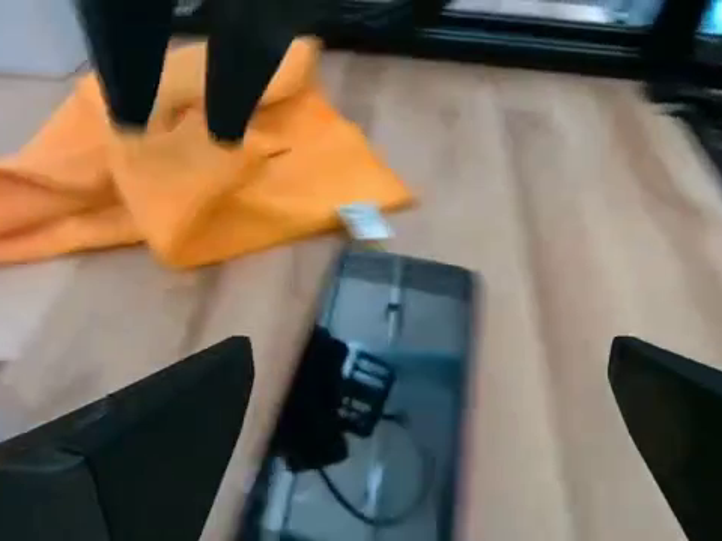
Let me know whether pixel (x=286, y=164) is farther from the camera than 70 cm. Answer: Nope
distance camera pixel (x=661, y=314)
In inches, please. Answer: 8.5 in
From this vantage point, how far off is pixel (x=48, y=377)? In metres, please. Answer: 0.193 m
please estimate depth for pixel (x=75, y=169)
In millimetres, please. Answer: 243 mm
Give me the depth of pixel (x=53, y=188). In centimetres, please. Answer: 23.9 cm
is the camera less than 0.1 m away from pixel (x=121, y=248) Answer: Nope
